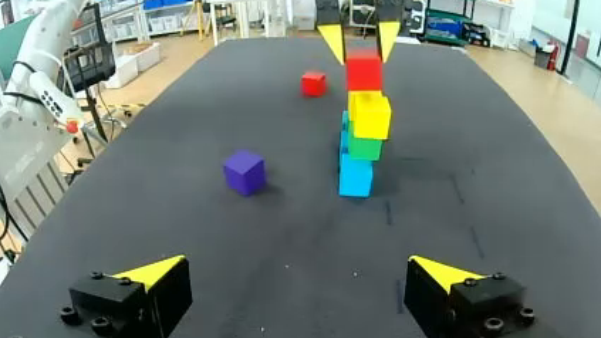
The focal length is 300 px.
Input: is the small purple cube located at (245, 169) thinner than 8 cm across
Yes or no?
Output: yes
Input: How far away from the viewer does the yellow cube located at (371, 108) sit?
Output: 25.7 cm
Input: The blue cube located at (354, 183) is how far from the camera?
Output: 28.7 cm
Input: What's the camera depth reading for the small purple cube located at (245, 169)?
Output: 28.2 cm
